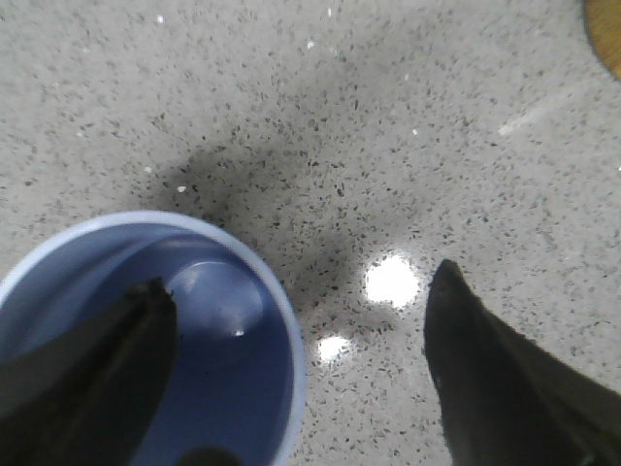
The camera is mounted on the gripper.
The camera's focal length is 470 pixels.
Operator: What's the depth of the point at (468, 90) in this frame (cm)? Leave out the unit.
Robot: 22.6
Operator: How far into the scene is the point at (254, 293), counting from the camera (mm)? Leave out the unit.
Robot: 216
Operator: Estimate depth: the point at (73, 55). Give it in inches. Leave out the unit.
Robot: 8.8
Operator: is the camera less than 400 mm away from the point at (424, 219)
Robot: Yes.
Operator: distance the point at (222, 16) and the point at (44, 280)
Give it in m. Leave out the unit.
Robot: 0.154
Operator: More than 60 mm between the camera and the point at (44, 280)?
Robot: Yes.
